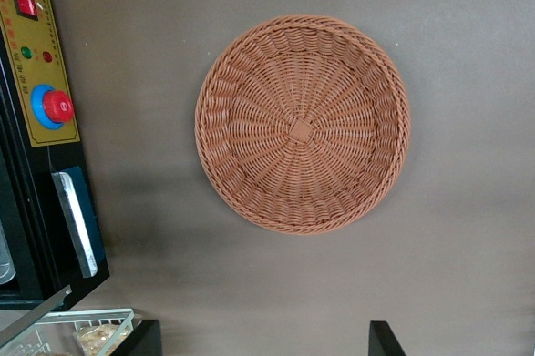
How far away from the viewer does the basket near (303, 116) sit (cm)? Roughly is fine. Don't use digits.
Fifty-two centimetres
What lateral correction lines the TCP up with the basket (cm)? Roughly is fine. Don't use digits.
Three centimetres right
